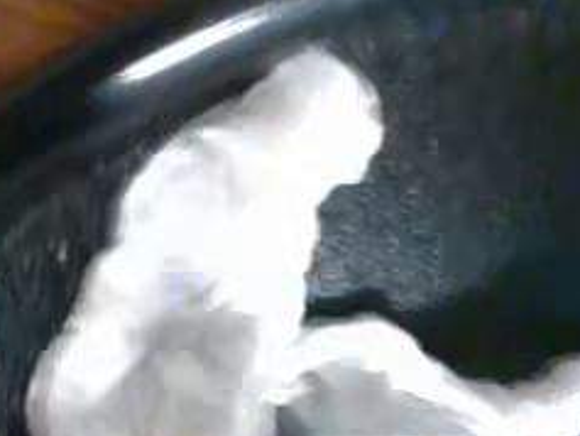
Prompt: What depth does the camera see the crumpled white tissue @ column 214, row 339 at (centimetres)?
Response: 8.9 cm

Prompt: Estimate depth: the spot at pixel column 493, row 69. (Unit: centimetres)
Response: 10.7 cm

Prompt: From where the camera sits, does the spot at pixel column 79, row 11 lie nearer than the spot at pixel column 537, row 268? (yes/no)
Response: Yes

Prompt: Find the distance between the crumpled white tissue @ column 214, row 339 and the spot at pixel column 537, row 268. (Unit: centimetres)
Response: 5.3 cm

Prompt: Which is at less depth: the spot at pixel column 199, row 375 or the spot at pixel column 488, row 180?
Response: The spot at pixel column 199, row 375

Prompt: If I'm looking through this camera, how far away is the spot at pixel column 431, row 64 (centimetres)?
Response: 10.4 cm

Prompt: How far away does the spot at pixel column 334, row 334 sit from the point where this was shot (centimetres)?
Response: 10.1 cm

